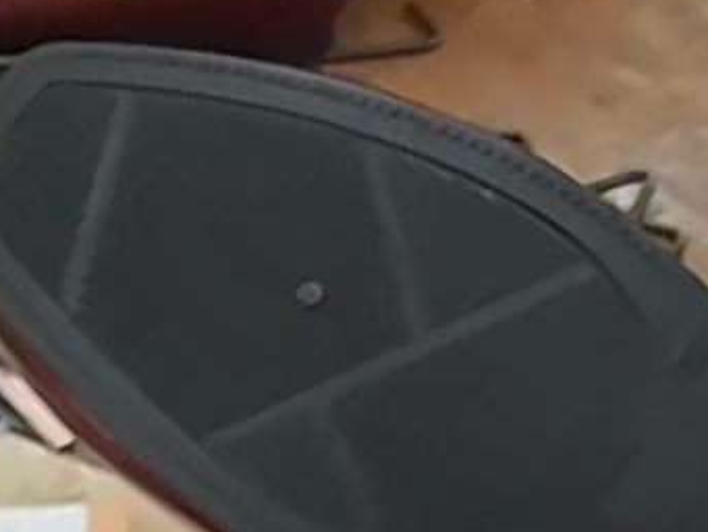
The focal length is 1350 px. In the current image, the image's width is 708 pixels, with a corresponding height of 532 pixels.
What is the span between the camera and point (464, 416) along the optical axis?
0.221 meters

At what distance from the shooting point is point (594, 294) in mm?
223

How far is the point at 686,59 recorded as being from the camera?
26.04 inches

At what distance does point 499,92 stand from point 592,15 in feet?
0.241

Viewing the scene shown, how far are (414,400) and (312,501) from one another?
0.023 meters

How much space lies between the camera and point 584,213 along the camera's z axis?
22.5 cm

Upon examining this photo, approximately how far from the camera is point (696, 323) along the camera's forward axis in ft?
0.744

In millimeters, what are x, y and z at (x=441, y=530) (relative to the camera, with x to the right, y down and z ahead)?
(13, 42, 220)

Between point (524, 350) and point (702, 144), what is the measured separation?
432 millimetres

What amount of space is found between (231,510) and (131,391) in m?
0.025

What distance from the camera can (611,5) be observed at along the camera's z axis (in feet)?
2.227

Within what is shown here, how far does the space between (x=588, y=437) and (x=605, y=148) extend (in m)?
0.417

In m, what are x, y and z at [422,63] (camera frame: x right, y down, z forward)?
(0.032, -0.095, 0.642)

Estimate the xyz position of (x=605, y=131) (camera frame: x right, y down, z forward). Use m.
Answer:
(0.112, -0.061, 0.632)

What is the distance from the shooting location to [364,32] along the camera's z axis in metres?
0.655

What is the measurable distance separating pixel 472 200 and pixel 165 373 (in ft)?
0.187

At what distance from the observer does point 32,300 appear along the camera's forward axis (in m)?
0.220

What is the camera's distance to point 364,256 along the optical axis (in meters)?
0.221
